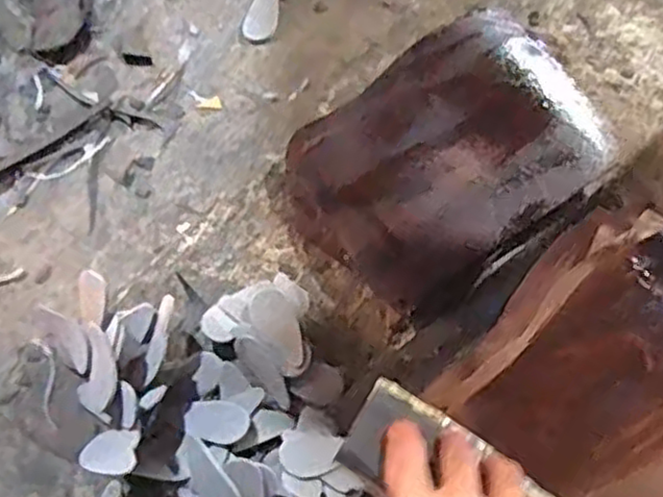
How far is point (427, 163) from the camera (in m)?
0.644
